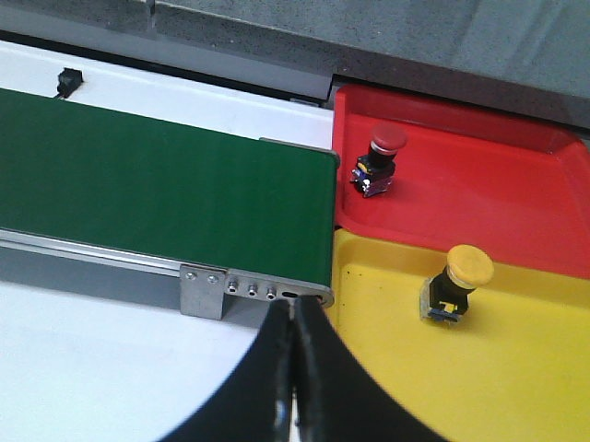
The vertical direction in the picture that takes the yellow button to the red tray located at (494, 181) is up.
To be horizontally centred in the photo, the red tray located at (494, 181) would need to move left.
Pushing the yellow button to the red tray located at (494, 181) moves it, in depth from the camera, farther
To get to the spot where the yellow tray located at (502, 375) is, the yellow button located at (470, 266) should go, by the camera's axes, 4 centimeters to the right, 9 centimeters down and 3 centimeters forward.
